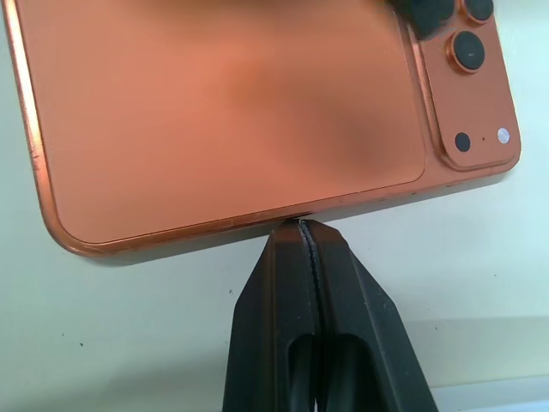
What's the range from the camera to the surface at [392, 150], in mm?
102
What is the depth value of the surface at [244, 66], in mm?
91
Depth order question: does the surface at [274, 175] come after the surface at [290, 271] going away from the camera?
Yes
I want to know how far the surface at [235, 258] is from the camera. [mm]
98
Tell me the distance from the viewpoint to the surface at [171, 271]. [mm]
94
